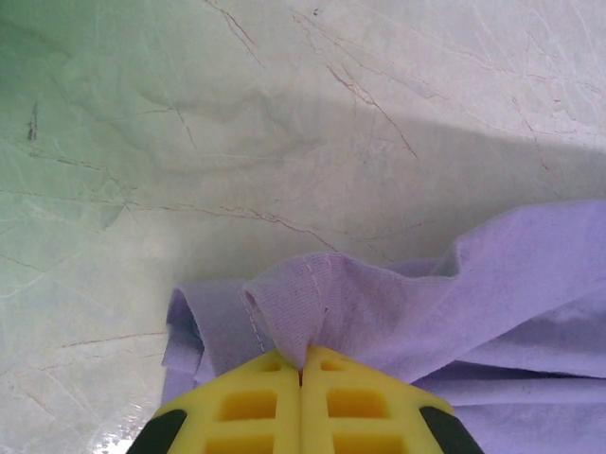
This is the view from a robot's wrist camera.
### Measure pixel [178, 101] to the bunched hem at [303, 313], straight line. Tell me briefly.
Roughly 3.8 in.

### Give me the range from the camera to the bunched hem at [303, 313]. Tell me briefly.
Depth: 3.6 in.

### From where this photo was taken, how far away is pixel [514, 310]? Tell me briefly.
Pixel [514, 310] sits about 6.0 in away.

